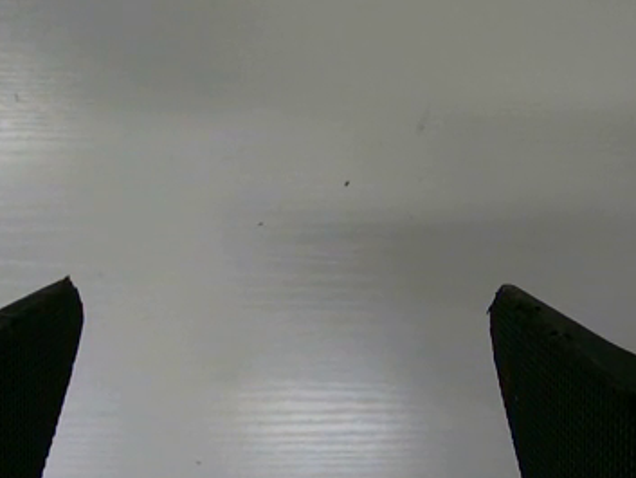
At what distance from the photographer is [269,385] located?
0.315 m

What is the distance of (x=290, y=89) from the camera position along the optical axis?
297mm

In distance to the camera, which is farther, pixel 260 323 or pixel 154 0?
pixel 260 323

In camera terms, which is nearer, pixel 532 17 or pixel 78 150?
pixel 78 150

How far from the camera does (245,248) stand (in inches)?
11.97

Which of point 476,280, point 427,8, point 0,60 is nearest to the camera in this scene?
point 0,60

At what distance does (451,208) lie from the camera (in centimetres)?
31.6

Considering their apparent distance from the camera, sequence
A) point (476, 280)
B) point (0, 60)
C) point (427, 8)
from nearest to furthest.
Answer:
1. point (0, 60)
2. point (427, 8)
3. point (476, 280)

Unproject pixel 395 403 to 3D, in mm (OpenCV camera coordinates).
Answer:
(35, 74, 325)

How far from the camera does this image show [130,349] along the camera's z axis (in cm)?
30.2

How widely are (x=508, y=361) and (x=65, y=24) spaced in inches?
8.91

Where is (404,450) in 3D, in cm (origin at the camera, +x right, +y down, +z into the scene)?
(4.0, 9.7, 33.0)

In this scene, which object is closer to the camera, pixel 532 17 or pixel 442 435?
pixel 532 17

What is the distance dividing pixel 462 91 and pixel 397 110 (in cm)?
3.1

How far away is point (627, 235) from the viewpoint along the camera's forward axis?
0.332 metres

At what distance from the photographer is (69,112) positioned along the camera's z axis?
0.932 ft

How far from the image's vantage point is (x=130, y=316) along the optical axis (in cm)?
30.0

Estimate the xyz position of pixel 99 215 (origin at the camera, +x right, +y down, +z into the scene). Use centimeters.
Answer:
(-9.0, -1.0, 29.2)

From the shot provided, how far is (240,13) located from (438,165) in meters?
0.107

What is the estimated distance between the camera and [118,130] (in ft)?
0.945

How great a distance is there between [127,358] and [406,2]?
0.193 meters

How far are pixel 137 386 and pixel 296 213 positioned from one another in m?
0.101
